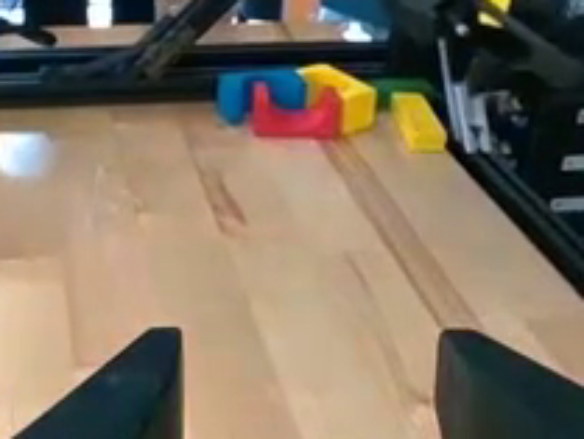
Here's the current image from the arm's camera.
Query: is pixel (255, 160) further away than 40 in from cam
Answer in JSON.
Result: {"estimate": false}
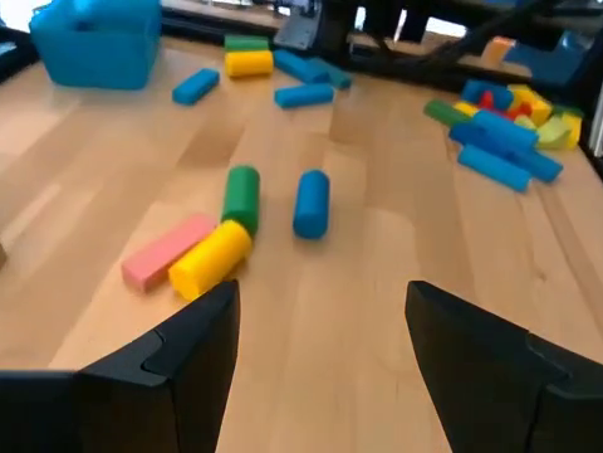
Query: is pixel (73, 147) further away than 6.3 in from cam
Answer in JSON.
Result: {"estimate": true}
